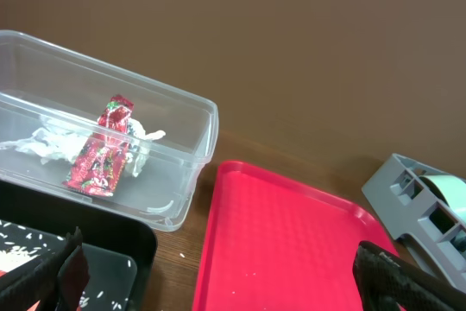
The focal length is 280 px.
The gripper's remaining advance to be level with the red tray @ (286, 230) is 9.7 in.
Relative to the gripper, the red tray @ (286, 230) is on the right.
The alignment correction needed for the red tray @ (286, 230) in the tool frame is 3.8 in to the right and 7.9 in down.
